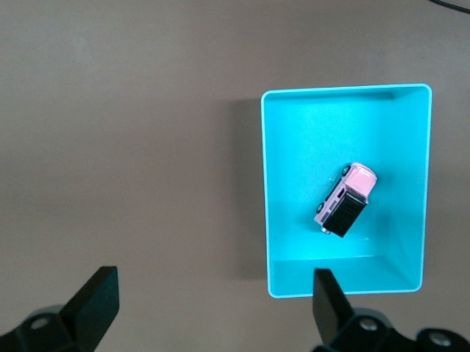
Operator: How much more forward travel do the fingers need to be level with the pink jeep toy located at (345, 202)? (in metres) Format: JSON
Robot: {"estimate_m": 0.370}
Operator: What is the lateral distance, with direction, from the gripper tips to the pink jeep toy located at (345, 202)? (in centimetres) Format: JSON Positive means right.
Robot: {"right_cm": 18.4}
